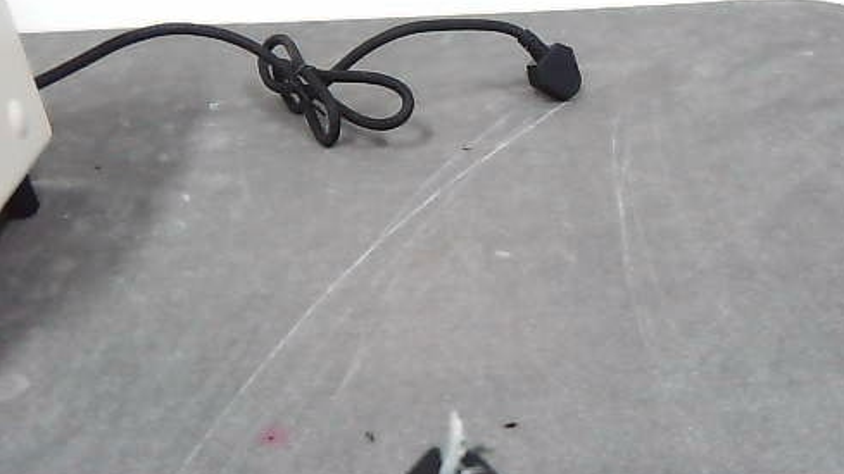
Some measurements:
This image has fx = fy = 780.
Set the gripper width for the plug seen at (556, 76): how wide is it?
roughly 0.035 m
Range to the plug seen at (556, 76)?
roughly 0.535 m
